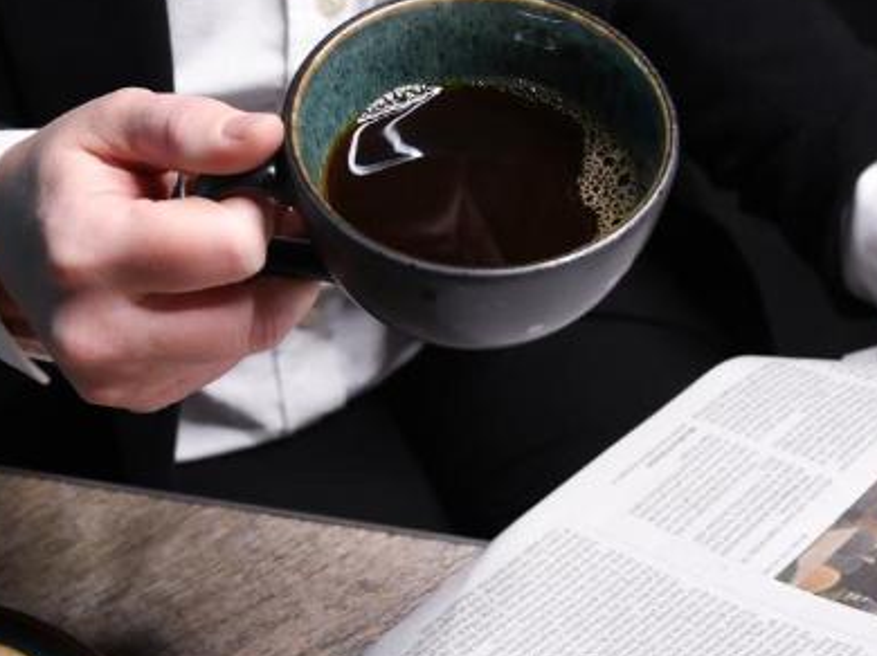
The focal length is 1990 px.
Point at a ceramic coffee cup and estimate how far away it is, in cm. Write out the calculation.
Pixel: (464, 59)
Opposite edges: (187, 187), (671, 108)
Size in the image = √((671 - 187)² + (187 - 108)²) = 490 px
Real size ≈ 13.9 cm
Depth = focal length × real size / size in the image = 1990 × 13.9 / 490 = 56.5 cm
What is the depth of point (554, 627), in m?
0.602
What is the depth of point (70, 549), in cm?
67.4
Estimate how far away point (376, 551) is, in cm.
66.8
